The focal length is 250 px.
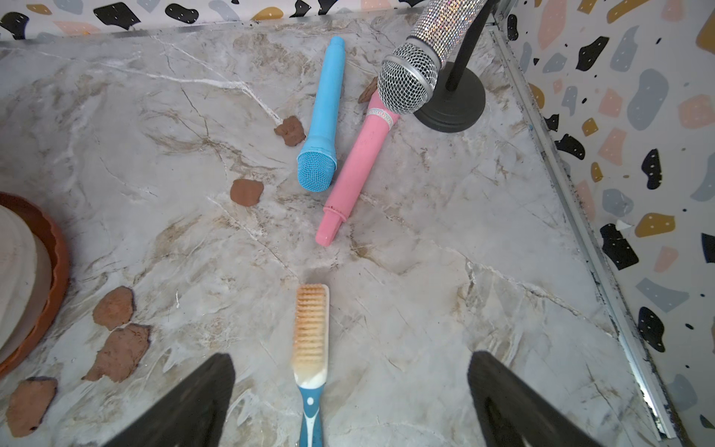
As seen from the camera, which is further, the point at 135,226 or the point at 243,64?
the point at 243,64

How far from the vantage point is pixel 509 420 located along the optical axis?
7.4cm

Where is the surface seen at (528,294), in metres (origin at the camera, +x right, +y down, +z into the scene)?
(0.208, 0.080, 0.295)

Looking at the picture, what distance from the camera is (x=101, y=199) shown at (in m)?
0.315

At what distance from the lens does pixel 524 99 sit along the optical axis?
15.45 inches

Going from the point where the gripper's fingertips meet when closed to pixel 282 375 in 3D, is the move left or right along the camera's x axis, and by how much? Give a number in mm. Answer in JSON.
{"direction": "left", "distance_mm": 74}

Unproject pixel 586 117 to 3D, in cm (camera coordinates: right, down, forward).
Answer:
(34.0, -14.1, 36.2)

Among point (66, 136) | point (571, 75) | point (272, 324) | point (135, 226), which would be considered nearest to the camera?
point (272, 324)

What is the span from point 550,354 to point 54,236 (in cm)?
56.0

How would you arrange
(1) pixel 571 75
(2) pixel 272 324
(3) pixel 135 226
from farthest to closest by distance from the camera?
(1) pixel 571 75 → (3) pixel 135 226 → (2) pixel 272 324

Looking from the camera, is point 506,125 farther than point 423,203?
Yes

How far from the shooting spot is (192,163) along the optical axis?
0.333 m

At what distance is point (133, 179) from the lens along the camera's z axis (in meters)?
0.324

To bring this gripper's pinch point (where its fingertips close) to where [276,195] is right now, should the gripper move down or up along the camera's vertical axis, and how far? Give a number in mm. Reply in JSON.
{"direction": "up", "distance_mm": 83}

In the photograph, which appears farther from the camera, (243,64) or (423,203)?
(243,64)

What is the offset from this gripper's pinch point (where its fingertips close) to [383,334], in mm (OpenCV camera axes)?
(34, 65, 182)

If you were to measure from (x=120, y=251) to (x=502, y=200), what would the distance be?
47.8cm

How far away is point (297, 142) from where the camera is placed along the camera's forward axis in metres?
0.345

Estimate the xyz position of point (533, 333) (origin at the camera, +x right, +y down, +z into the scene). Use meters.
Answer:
(0.205, 0.118, 0.282)

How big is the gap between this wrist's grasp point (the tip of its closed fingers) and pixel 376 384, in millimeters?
202

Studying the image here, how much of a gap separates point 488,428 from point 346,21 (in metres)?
0.509

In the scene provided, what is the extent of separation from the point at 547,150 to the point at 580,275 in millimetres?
172

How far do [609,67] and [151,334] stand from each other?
63.5 centimetres

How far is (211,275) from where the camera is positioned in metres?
0.291

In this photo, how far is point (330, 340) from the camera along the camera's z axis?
0.900ft

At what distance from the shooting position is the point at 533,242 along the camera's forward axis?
0.314 m

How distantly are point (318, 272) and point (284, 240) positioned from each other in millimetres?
56
